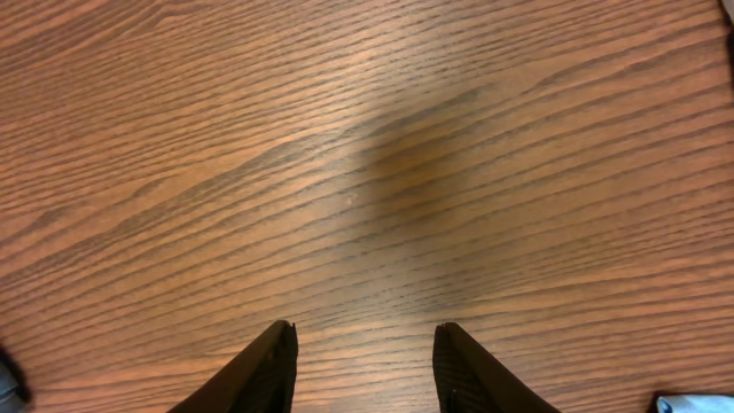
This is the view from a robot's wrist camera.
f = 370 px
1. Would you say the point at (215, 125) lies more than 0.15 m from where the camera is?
yes
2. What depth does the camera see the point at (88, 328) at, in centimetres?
25.4 cm
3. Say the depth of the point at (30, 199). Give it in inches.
9.2 in
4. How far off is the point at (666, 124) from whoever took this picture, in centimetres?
19.1 cm
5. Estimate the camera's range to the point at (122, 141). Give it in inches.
8.6 in
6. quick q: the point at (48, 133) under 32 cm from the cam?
yes
